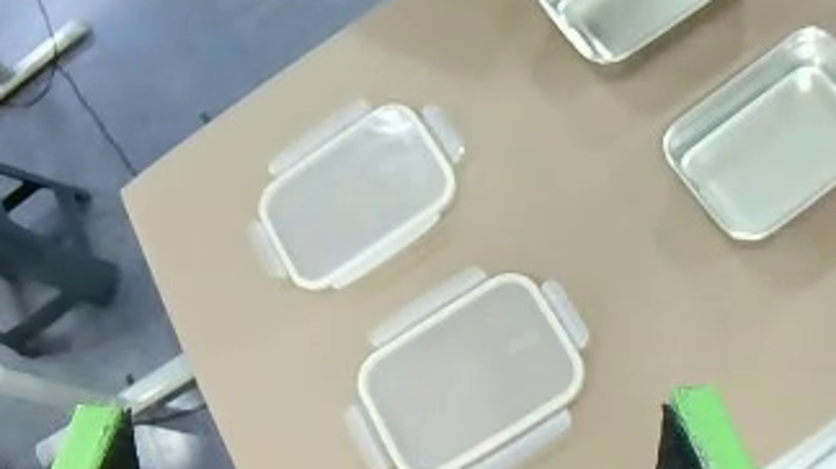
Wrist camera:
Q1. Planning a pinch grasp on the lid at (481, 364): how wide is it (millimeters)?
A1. 148

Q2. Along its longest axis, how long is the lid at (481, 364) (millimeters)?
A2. 208

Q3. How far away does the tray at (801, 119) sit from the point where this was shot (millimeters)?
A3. 791

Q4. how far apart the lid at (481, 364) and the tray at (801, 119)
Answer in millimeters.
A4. 362

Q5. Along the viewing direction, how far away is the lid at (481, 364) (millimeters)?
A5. 812

